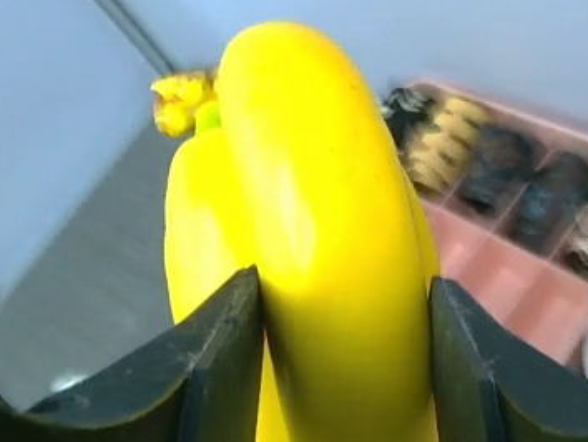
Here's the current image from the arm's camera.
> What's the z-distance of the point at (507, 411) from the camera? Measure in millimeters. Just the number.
71
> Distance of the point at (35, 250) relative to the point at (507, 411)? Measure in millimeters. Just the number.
989
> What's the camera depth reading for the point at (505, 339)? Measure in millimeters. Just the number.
98
